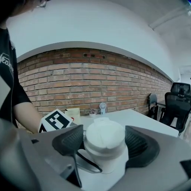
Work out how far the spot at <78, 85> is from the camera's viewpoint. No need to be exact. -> Around 529mm.
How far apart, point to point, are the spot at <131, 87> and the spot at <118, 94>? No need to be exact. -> Somewhere around 225mm.
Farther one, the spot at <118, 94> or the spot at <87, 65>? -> It would be the spot at <118, 94>.
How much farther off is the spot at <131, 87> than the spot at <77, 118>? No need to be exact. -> The spot at <131, 87> is farther by 206mm.
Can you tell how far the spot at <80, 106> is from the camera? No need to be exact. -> 551mm.
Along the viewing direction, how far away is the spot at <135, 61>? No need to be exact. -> About 599mm.
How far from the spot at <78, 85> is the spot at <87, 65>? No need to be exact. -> approx 217mm
